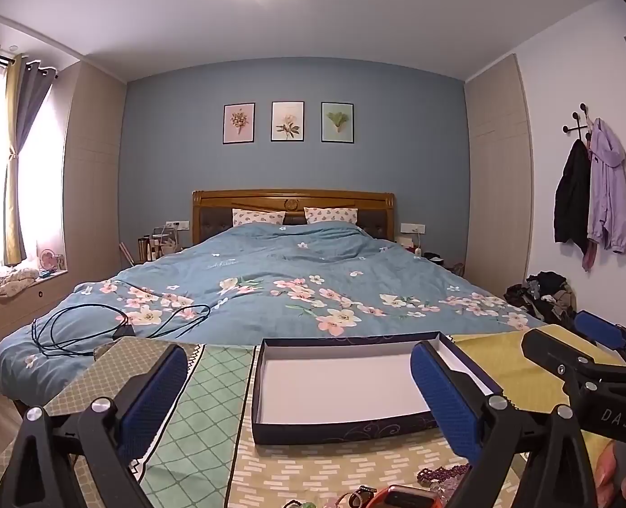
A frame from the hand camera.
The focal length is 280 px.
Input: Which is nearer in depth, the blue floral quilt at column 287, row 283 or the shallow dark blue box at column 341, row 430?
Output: the shallow dark blue box
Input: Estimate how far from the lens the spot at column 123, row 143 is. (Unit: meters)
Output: approx. 2.274 meters
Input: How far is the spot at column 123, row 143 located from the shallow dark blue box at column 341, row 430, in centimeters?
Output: approx. 318.1 centimeters
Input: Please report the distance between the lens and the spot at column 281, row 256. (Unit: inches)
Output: approx. 54.9 inches
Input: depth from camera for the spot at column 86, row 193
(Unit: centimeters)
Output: approx. 184.5 centimeters
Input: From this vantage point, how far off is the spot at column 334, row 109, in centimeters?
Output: approx. 232.3 centimeters
